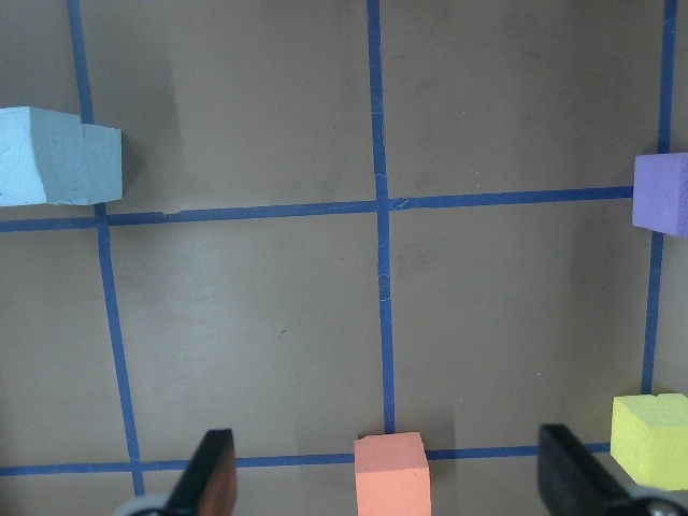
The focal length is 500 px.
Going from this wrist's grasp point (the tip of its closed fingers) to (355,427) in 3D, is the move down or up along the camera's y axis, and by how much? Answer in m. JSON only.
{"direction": "down", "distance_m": 0.102}

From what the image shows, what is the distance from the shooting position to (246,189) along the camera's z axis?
43.1 cm

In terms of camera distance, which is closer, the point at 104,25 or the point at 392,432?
the point at 104,25

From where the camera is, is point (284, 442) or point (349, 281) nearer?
point (349, 281)

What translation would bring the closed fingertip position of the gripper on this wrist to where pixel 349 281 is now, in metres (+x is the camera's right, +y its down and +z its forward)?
(-0.009, -0.037, 0.285)

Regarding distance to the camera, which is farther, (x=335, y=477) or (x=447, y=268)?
(x=335, y=477)

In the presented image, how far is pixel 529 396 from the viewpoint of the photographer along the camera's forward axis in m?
0.46

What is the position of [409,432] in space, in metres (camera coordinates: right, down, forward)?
(0.059, 0.165, 0.472)

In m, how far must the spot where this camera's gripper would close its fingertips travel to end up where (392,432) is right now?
0.33

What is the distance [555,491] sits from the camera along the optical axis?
134 mm

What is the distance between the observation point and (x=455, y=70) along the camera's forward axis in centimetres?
41.0

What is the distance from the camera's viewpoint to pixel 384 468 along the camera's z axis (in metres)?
0.42

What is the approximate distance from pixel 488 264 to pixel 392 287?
8.6 cm

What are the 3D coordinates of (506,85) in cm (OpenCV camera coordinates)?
(13.2, -14.2, 41.1)

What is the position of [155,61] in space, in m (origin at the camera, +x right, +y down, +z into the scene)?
(-0.158, -0.162, 0.412)

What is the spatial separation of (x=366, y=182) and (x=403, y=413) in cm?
21.8

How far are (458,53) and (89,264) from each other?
1.202ft

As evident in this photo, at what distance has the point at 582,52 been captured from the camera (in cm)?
40.5

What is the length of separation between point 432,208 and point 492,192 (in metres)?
0.05

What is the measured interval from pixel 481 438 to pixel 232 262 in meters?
0.28

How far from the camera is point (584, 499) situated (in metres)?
0.12

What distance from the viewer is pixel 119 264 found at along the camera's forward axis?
446 mm

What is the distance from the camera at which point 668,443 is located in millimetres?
405

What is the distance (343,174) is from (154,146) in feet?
0.53

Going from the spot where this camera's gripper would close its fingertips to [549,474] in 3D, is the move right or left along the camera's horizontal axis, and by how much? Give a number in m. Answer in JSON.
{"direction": "right", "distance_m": 0.044}
